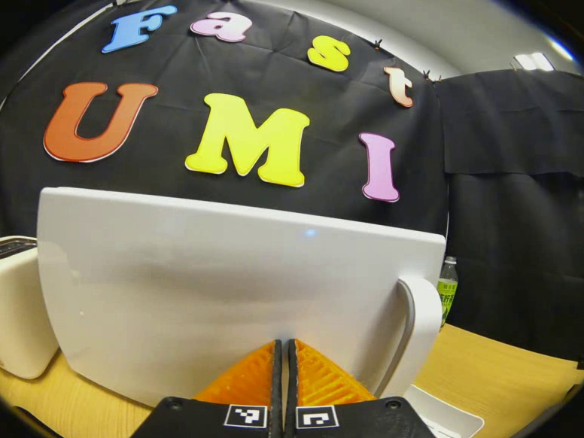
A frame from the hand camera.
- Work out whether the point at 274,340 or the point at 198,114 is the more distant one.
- The point at 198,114.
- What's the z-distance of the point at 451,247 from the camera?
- 0.872 metres.
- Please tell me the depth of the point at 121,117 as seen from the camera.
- 0.461 metres.
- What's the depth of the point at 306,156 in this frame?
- 0.708 metres.
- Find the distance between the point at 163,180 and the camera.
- 0.530 metres.
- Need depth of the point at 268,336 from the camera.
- 0.128 metres.
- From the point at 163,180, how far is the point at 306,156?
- 0.414 metres.
